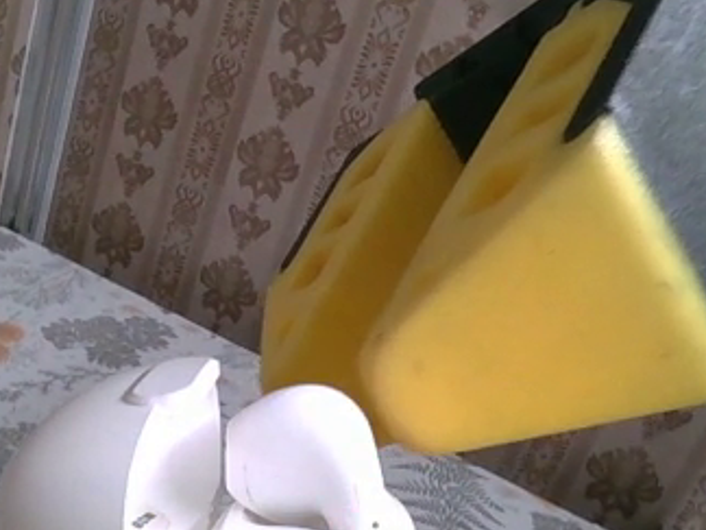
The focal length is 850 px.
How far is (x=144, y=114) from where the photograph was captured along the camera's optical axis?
0.873 meters

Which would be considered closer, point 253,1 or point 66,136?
point 253,1

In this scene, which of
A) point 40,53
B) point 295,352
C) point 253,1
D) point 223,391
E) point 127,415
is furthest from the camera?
point 40,53

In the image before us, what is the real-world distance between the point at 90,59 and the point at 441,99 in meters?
0.811

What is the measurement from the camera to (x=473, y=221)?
0.102 meters

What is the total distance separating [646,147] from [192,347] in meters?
0.702

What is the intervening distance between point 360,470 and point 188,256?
0.823m

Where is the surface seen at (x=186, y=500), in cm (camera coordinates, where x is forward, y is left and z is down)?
(7.3, 1.5, 2.1)

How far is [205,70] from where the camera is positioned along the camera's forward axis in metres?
0.841

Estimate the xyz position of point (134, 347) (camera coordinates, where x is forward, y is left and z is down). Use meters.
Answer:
(0.728, 0.192, 0.072)

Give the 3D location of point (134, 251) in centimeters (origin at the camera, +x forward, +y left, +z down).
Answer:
(90.8, 23.7, -1.4)

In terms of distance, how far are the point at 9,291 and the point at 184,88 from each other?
26.6 centimetres

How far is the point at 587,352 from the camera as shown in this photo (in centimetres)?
9.6

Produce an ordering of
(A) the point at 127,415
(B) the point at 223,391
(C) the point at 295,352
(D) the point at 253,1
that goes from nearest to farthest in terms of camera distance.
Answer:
(A) the point at 127,415 → (C) the point at 295,352 → (B) the point at 223,391 → (D) the point at 253,1

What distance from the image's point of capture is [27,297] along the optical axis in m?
0.746

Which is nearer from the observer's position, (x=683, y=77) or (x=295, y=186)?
(x=683, y=77)

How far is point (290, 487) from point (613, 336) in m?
0.040

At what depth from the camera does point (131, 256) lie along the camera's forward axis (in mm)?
910

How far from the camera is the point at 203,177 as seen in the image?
2.831 ft

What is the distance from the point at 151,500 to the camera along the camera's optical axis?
6.6cm

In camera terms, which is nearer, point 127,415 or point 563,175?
point 127,415

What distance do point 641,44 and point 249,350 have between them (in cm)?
72.4

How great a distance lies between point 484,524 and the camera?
26.00 inches
